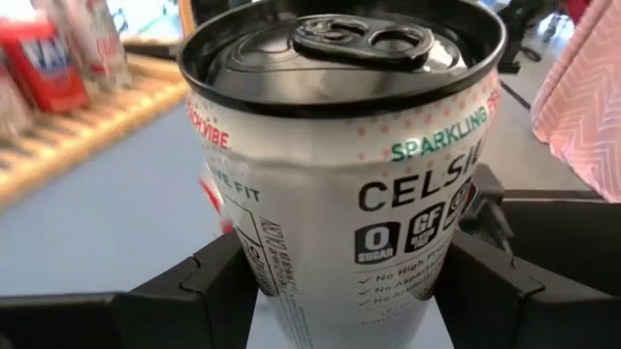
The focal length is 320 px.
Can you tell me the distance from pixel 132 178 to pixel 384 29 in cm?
38.7

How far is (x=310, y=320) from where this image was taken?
0.077 metres

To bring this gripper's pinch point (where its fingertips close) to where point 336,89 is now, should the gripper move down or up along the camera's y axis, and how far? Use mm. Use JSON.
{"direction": "up", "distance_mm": 34}

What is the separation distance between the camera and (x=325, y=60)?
0.061 metres

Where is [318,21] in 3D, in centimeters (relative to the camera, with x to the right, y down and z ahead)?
(0.1, -3.5, 7.0)

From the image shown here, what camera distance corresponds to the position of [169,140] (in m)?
0.445

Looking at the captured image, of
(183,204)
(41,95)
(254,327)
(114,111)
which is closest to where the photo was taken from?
(254,327)

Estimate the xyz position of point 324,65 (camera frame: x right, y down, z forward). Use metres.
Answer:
(0.002, -0.022, 0.060)

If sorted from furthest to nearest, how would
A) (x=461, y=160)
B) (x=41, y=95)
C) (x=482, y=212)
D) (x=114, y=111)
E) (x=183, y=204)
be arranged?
1. (x=114, y=111)
2. (x=41, y=95)
3. (x=183, y=204)
4. (x=482, y=212)
5. (x=461, y=160)

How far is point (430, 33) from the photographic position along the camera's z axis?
0.211ft

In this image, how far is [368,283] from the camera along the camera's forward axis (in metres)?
0.066

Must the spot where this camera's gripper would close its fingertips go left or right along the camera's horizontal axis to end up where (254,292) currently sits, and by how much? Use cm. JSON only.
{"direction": "left", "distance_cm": 2.7}

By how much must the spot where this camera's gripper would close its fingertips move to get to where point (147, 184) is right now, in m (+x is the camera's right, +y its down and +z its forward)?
(-0.205, -0.011, 0.256)

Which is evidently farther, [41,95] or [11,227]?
[41,95]

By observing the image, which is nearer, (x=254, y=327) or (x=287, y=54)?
(x=287, y=54)

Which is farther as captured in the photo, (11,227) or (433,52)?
(11,227)

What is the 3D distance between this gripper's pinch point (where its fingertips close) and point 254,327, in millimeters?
163

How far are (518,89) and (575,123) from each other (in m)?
0.822

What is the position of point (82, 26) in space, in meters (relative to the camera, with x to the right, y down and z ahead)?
(-0.305, -0.200, 0.410)

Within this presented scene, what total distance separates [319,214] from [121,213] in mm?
343

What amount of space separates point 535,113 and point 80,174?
112.47 inches

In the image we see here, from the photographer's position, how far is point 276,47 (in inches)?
2.61

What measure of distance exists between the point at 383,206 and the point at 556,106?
2.783 metres

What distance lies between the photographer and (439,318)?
239mm

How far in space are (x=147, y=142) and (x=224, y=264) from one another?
432 millimetres

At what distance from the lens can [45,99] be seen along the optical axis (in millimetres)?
395

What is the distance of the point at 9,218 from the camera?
32.1cm
